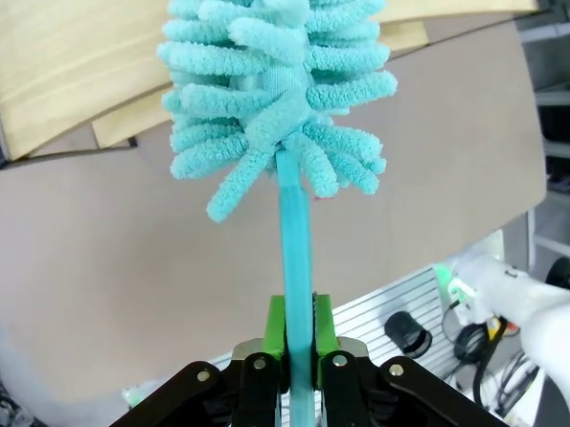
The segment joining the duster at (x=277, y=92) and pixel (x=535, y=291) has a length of 75 centimetres.
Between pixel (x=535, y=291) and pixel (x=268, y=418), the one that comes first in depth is pixel (x=268, y=418).
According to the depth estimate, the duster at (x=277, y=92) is 10 centimetres from the camera.
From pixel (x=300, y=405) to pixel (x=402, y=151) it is 53 centimetres.
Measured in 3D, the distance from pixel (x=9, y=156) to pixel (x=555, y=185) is 230 centimetres.
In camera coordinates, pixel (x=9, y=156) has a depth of 15 centimetres.
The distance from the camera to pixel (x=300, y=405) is 12 centimetres.
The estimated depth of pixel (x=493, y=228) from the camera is 65 centimetres.
